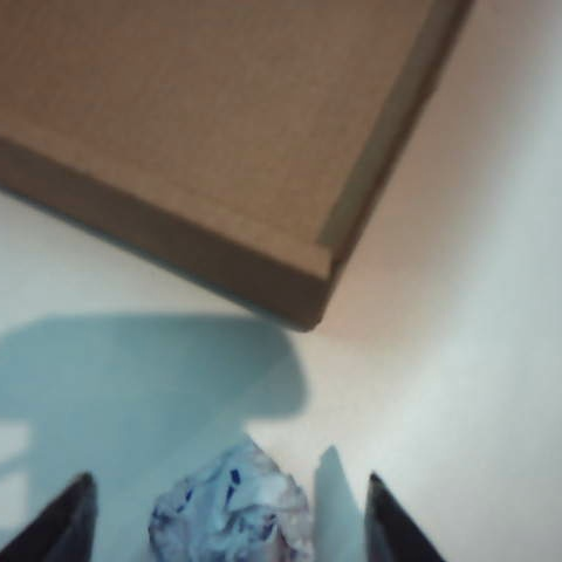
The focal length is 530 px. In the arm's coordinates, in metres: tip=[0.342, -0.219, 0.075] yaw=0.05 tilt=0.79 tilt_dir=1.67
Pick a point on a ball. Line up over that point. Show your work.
Ball: at (233, 516)
Spot straight below the gripper: (244, 483)
Gap right in the image ≈ -0.002 m
Gap up in the image ≈ -0.007 m
Image right, in the arm's axes = (cos(yaw), sin(yaw)) = (cos(0.05), sin(0.05)) = (0.999, 0.050)
Image up, in the arm's axes = (-sin(yaw), cos(yaw)) = (-0.050, 0.999)
Move = gap right × image right + gap up × image up = -0.002 × (0.999, 0.050) + (-0.007) × (-0.050, 0.999) = (-0.002, -0.007) m
Goal = tip + move = (0.342, -0.219) + (-0.002, -0.007) = (0.340, -0.226) m
Distance to move = √((-0.002)² + (-0.007)²) = 0.007 m
Lined up already (within 0.02 m)? 0.007 < 0.02, so yes
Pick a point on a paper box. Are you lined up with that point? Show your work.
Paper box: at (248, 198)
Spot straight below the gripper: (244, 483)
Gap right in the image ≈ -0.003 m
Gap up in the image ≈ 0.074 m
Image right, in the arm's axes = (cos(yaw), sin(yaw)) = (cos(0.05), sin(0.05)) = (0.999, 0.050)
Image up, in the arm's axes = (-sin(yaw), cos(yaw)) = (-0.050, 0.999)
Move = gap right × image right + gap up × image up = -0.003 × (0.999, 0.050) + 0.074 × (-0.050, 0.999) = (-0.007, 0.074) m
Goal = tip + move = (0.342, -0.219) + (-0.007, 0.074) = (0.335, -0.145) m
Distance to move = √((-0.007)² + 0.074²) = 0.074 m
Lined up (within 0.02 m)? 0.074 ≥ 0.02, so no
